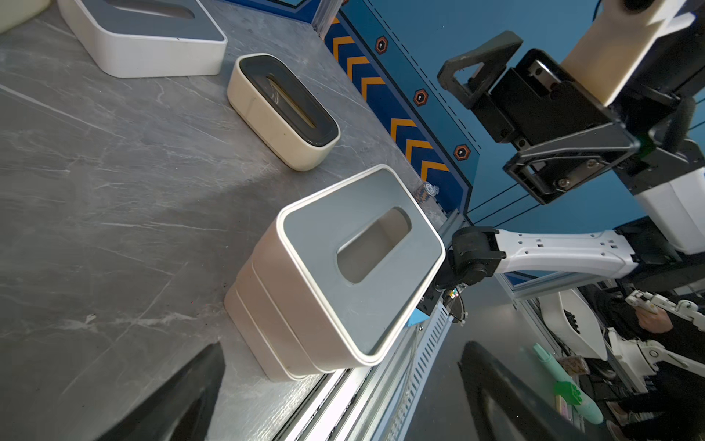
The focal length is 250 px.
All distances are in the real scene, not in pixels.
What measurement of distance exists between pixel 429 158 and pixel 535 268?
432mm

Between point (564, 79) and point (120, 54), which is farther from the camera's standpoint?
point (120, 54)

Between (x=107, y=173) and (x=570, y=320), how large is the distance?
116.4 centimetres

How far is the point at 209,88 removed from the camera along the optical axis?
430 millimetres

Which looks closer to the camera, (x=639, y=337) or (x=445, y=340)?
(x=445, y=340)

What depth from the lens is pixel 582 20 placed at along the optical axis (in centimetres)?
50.3

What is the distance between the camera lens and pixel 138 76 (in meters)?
0.36

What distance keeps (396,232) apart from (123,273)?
283mm

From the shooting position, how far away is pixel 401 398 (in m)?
0.37

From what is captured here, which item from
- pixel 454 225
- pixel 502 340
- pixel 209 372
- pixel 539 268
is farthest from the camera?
pixel 454 225

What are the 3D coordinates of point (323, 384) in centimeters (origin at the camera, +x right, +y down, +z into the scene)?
(-2.8, 20.2, 31.7)

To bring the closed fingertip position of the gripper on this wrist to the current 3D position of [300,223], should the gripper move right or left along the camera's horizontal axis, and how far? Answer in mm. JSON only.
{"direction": "left", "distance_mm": 34}

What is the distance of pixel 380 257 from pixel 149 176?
0.30 meters

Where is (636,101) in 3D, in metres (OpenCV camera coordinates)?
(0.265, -0.098, 0.224)

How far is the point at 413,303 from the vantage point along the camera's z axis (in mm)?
212

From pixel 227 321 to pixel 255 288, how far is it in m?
0.10

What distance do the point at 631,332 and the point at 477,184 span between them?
1.03m

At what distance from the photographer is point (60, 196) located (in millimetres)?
252

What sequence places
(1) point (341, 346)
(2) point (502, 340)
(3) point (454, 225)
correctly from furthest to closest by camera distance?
(3) point (454, 225), (2) point (502, 340), (1) point (341, 346)

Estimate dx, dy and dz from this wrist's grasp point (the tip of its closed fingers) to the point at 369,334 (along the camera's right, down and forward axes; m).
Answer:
(0.017, 0.029, 0.081)

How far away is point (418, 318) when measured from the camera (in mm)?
430

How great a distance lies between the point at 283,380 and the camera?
0.867 feet

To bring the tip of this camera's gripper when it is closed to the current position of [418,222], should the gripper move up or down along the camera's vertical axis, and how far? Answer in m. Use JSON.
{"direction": "up", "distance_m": 0.044}

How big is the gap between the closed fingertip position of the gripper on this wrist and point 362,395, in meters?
0.30

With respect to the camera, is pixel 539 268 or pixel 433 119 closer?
pixel 539 268

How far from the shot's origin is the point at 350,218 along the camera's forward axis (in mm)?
219

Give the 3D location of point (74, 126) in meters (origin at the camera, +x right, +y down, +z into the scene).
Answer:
(-0.316, -0.098, 0.288)
